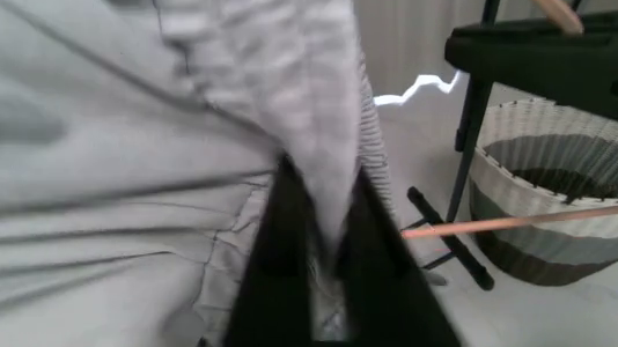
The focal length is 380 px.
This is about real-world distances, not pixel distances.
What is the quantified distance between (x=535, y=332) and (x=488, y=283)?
16.3cm

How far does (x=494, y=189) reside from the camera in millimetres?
923

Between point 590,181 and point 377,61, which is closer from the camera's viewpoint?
point 590,181

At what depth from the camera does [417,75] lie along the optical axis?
1625 mm

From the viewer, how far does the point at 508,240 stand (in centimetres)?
103.4

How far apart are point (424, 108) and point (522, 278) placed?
30.27 inches

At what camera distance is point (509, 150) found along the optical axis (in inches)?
44.03

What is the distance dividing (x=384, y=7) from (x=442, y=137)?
0.55 meters

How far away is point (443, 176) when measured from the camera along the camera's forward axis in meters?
1.39

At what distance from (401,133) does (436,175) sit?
0.24 m

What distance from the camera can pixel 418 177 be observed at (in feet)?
4.61

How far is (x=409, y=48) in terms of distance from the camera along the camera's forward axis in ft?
4.83

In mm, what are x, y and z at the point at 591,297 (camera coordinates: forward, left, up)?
(1117, -808, -357)

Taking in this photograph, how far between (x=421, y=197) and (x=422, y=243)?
0.17 metres

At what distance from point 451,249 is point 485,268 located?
109 mm

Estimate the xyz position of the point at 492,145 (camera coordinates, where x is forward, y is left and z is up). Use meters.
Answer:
(1.090, -0.518, 0.080)

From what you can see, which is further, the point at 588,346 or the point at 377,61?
the point at 377,61

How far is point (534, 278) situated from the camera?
43.70 inches

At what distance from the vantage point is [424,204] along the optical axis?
131.7 centimetres

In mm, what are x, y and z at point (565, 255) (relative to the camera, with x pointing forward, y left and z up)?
(963, -634, -203)
